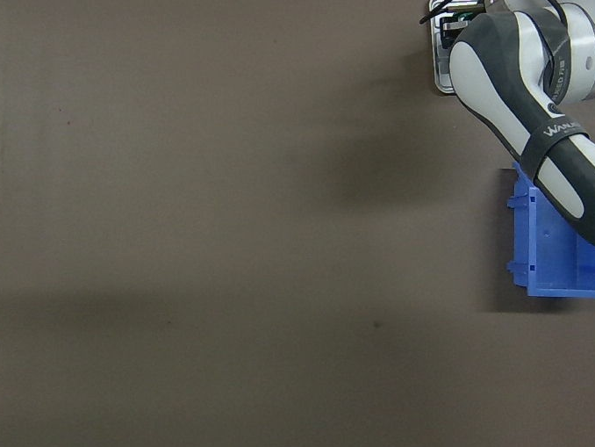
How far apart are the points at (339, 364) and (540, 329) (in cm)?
28.6
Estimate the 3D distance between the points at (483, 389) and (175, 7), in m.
0.700
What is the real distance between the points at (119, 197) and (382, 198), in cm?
37.1
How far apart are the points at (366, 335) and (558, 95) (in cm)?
42.8
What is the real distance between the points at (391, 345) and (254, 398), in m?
0.205
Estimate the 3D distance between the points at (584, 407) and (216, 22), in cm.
75.0
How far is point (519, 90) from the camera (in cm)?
51.3
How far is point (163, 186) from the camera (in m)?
0.851
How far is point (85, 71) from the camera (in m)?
0.872
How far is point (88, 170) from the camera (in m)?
0.852
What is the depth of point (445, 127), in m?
0.860
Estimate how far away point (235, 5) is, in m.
0.879
